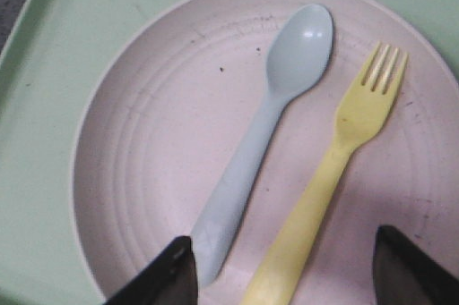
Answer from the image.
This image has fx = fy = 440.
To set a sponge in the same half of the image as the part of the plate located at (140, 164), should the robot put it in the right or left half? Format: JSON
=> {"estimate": "left"}
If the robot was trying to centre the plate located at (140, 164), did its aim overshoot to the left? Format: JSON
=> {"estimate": "no"}
